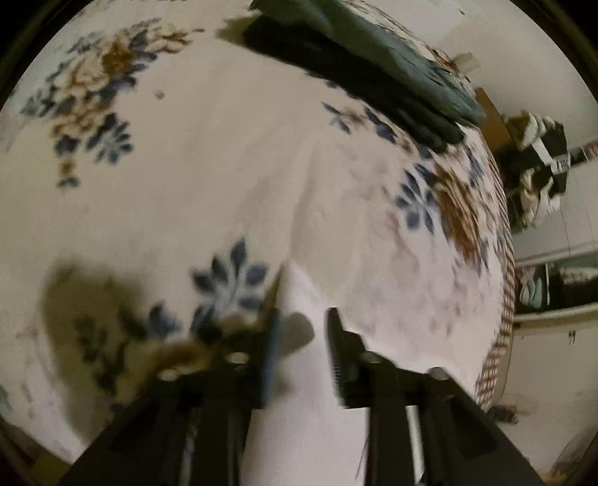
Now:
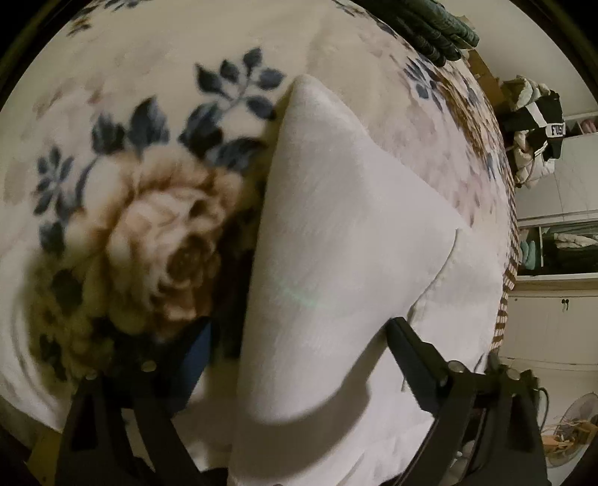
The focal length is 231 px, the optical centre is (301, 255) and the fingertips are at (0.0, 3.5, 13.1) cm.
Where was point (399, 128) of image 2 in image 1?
[378, 286]
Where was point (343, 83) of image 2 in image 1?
[324, 261]
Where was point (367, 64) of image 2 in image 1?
[353, 221]
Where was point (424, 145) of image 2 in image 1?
[404, 290]
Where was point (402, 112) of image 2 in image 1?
[384, 268]
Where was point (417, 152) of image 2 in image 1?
[393, 303]
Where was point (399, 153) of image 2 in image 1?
[373, 313]
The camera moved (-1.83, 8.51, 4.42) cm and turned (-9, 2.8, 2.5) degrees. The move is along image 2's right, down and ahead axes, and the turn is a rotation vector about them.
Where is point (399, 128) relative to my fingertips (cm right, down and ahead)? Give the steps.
Same point in image 1: (378, 286)
Lens distortion: too large to triangulate
Depth by eye ≈ 13.8 cm
Right of the camera ≈ 7.2 cm
Down from the camera ≈ -9.2 cm
From the fingertips = (right, down, depth) − fingertips = (7.2, -9.2, 13.8) − (0.0, 3.5, 13.1) = (7.2, -12.7, 0.7) cm
Is that point where the fingertips would close? no
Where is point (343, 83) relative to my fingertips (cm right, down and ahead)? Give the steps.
Same point in image 1: (324, 261)
Lens distortion: too large to triangulate
Depth by eye ≈ 11.6 cm
Right of the camera ≈ 2.7 cm
Down from the camera ≈ -11.0 cm
From the fingertips = (right, down, depth) − fingertips = (2.7, -11.0, 11.6) − (0.0, 3.5, 13.1) = (2.7, -14.5, -1.5) cm
Is that point where the fingertips would close? no
